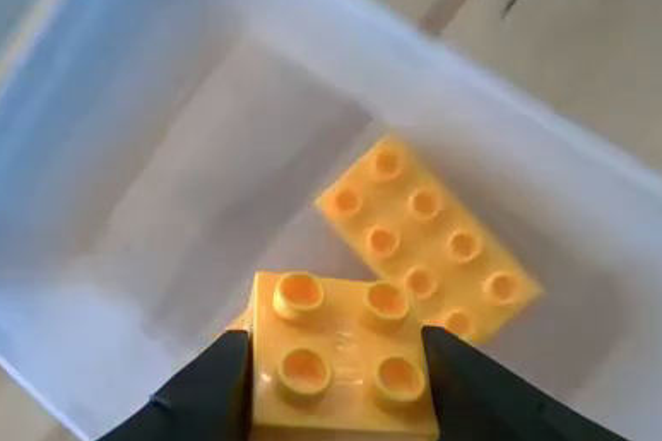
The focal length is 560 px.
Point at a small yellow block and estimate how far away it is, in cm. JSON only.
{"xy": [336, 370], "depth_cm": 9.2}
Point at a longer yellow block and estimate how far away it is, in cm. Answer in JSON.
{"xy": [428, 245], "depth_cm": 16.3}
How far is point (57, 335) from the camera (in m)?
0.17
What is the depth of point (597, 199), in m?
0.17
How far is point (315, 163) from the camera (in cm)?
19.4
